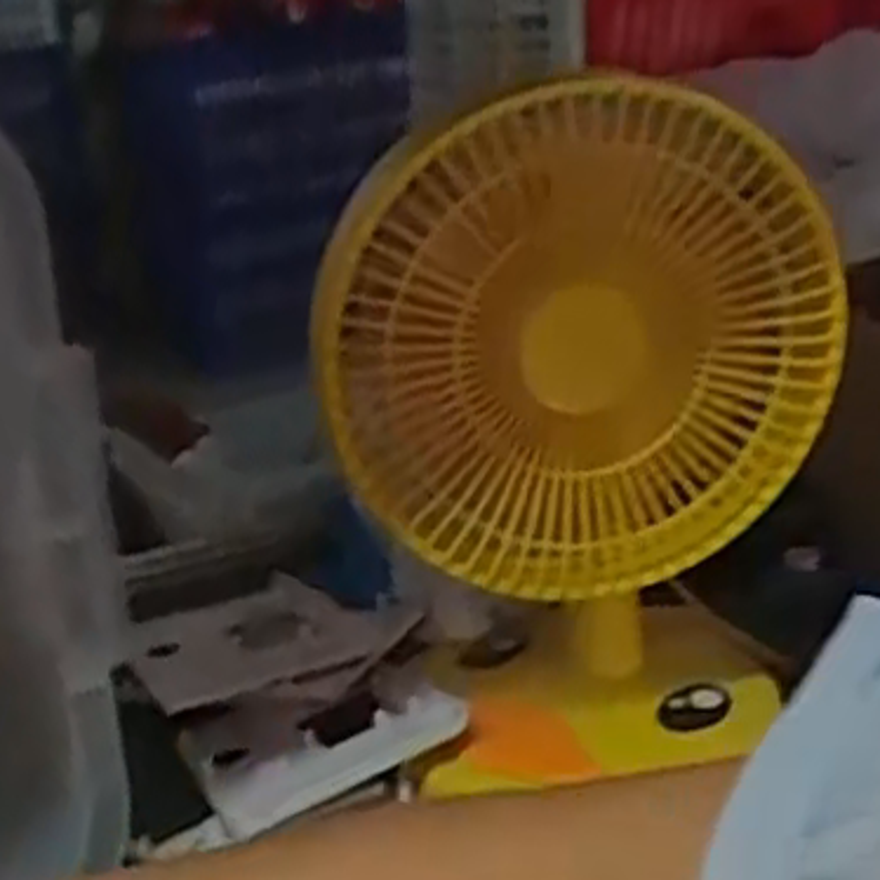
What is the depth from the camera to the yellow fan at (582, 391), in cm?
66.2
